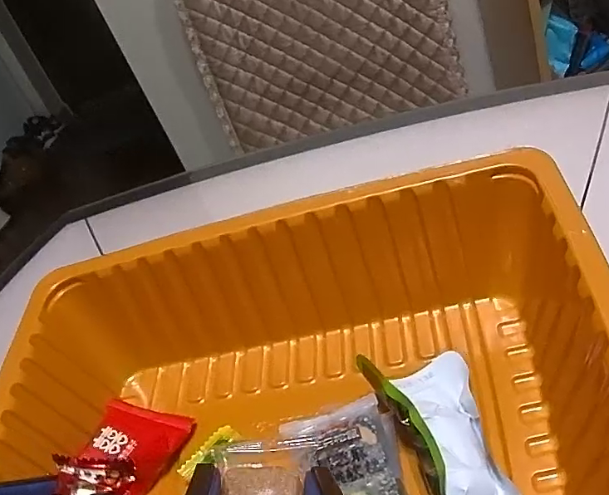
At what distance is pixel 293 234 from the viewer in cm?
29.6

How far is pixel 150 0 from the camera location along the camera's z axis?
3.941 ft

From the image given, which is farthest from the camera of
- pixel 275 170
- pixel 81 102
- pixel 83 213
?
pixel 81 102

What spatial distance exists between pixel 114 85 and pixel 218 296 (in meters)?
2.919

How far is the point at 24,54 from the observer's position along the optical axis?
2.816m

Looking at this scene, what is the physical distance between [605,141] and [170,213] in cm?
31.7

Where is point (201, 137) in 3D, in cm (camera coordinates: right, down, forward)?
(-23.7, -26.1, 143.1)

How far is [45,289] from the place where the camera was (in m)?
0.320

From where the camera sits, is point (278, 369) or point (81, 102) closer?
point (278, 369)

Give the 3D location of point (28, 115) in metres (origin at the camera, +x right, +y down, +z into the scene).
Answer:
(-1.373, -0.702, 2.883)

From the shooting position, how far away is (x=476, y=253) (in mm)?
291

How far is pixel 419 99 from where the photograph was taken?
1047 mm

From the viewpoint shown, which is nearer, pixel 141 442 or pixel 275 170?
pixel 141 442

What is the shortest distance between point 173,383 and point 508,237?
19.1 centimetres

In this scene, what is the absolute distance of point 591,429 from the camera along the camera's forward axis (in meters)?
0.199

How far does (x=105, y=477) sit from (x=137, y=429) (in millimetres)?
31

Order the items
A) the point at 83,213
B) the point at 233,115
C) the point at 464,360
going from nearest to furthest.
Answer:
the point at 464,360 → the point at 83,213 → the point at 233,115

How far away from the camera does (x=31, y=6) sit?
268.6 cm

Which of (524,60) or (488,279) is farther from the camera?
(524,60)

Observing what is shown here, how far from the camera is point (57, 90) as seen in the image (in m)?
3.004

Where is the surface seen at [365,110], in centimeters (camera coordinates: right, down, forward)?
(10.7, -24.2, 107.1)

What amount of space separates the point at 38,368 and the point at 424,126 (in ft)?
1.022

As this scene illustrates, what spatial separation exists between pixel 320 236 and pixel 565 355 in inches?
4.97
